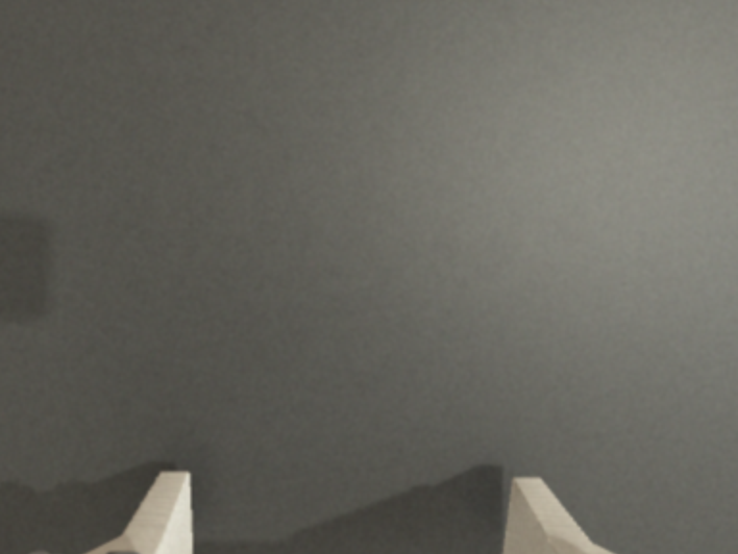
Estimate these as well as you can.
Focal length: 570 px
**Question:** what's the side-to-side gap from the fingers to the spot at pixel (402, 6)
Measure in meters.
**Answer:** 0.012 meters right, roughly.

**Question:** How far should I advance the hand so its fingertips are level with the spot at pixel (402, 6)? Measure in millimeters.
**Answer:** 23 millimeters in the pointing direction.

